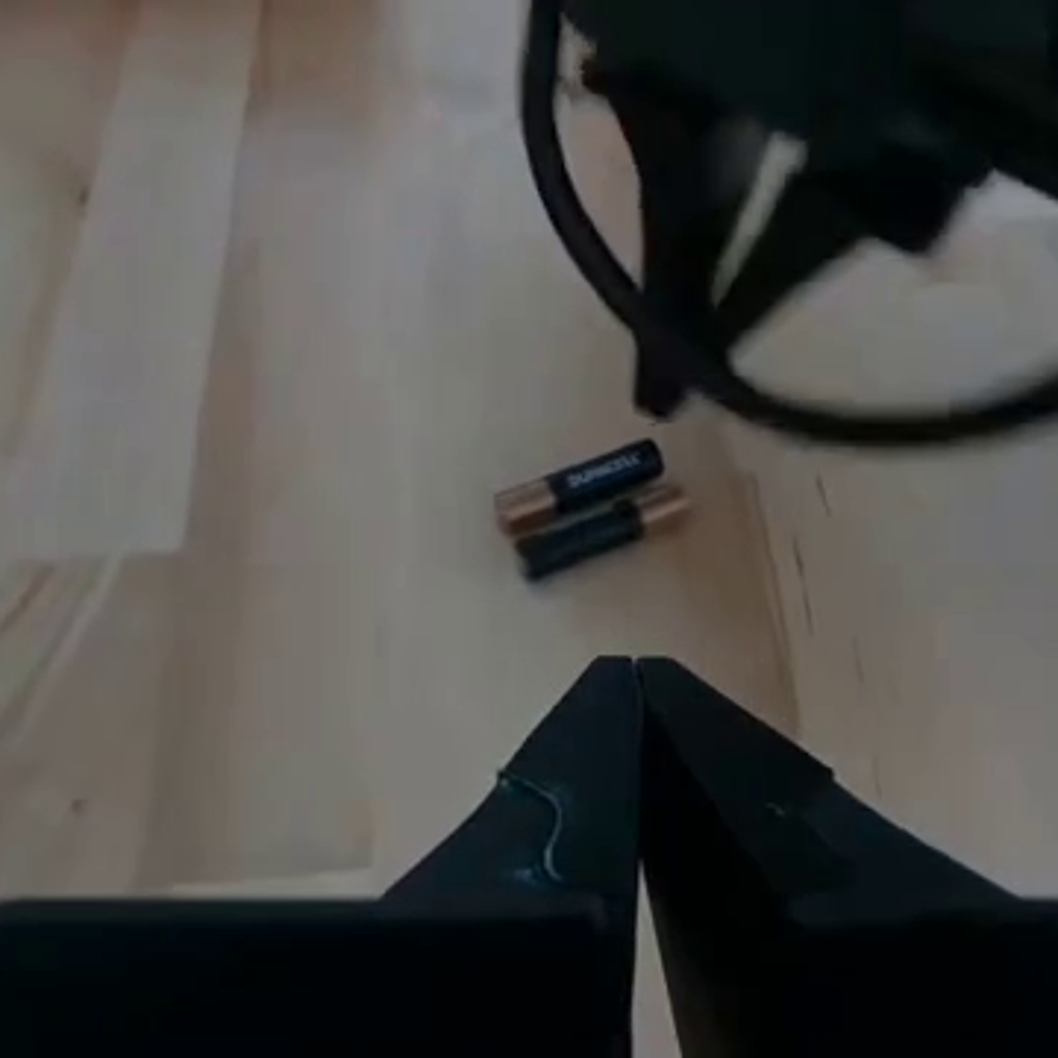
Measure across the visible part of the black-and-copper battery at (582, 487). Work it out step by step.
Physical span ≈ 4.3 cm
Endpoints: (498, 519), (660, 458)
Span in pixels = √((660 - 498)² + (519 - 458)²) = 173 px
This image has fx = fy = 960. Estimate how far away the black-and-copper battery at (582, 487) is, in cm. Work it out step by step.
Depth = focal length × physical span / span in pixels = 960 × 4.3 / 173 = 23.9 cm
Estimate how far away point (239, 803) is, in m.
0.199
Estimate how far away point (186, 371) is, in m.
0.263
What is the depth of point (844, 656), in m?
0.218
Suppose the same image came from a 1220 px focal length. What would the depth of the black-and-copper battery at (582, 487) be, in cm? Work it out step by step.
Depth = focal length × physical span / span in pixels = 1220 × 4.3 / 173 = 30.3 cm
